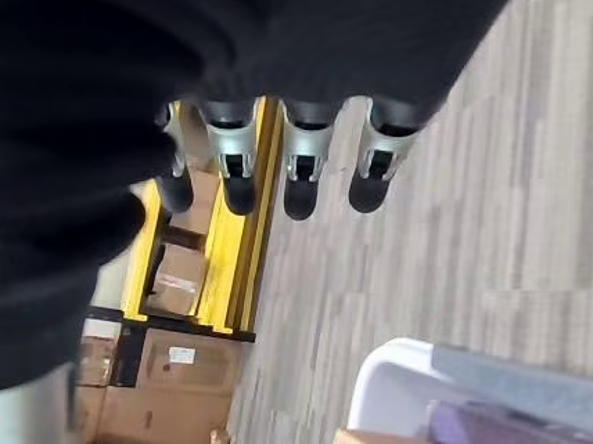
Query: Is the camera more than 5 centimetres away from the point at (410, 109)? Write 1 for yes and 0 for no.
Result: 1
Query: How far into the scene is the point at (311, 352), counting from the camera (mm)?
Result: Around 1604 millimetres.
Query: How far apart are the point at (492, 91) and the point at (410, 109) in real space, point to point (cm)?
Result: 115 centimetres or so.
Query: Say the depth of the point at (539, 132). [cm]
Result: Looks like 101 centimetres.
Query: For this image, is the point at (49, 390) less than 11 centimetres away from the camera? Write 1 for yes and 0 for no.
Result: 1
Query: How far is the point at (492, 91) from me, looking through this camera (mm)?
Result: Around 1146 millimetres.
